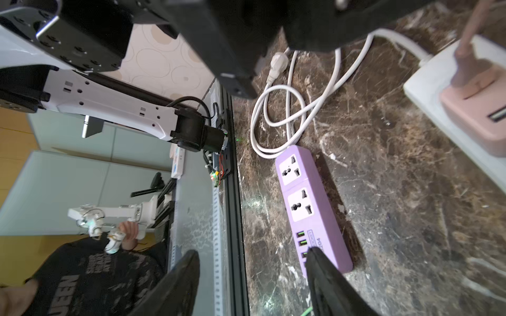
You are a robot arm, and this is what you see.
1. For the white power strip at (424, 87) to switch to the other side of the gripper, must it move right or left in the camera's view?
left
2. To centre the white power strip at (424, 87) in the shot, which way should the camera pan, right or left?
right
